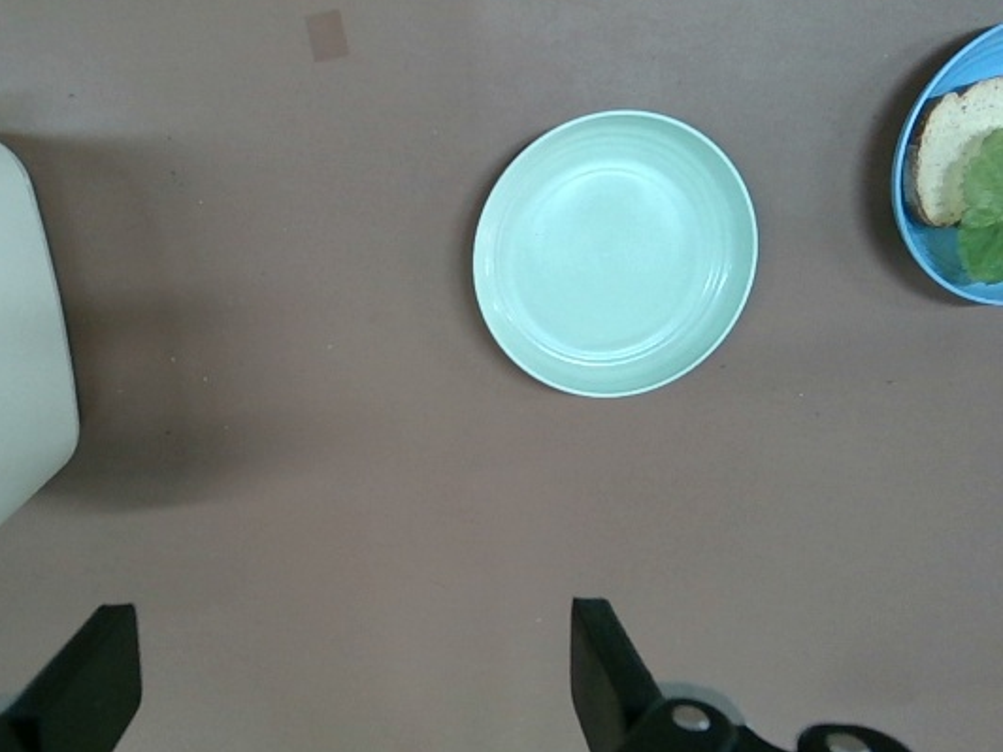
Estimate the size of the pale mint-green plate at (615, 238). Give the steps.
Real span ≈ 20.0 cm
Edges: (615, 112), (615, 396)
Apparent span = 396 - 112 = 284 px
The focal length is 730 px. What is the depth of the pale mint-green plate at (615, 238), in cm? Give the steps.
Depth = focal length × real span / apparent span = 730 × 20.0 / 284 = 51.4 cm
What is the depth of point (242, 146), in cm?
50.1
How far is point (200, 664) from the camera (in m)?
0.599
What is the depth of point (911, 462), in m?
0.574
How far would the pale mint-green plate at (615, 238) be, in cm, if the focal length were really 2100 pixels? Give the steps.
Depth = focal length × real span / apparent span = 2100 × 20.0 / 284 = 147.9 cm
